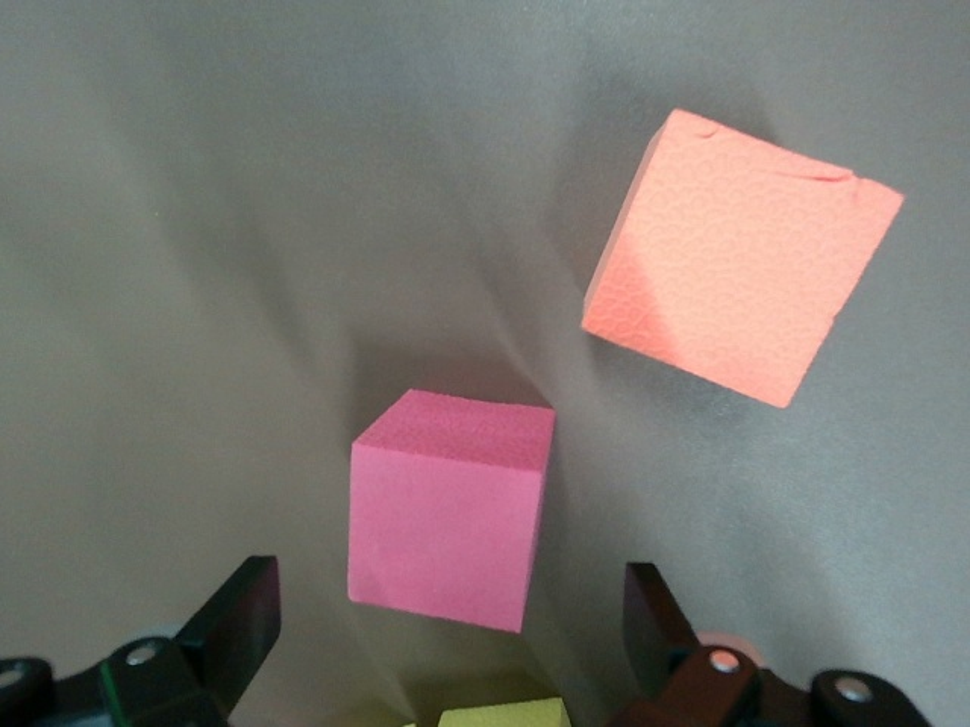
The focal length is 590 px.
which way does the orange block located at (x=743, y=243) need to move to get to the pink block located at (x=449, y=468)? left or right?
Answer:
left
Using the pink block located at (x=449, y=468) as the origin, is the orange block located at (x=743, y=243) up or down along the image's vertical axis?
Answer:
up
